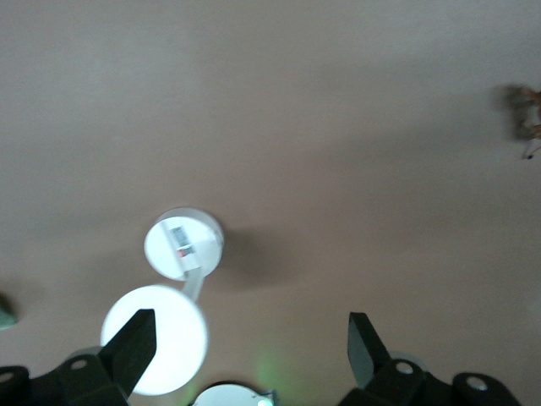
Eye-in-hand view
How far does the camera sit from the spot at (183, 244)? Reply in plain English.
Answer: Its depth is about 20.4 inches.
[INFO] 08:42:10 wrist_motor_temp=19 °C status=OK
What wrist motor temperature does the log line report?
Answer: The log line reports a wrist motor temperature of 19 °C.
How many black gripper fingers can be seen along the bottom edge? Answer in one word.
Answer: Two
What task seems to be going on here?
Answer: Possibly reaching for an object
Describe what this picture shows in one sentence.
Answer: Two black gripper fingers reach in over a plain greyish-brown surface with rounded white objects near the lower left and small, partly visible items at the side edges.
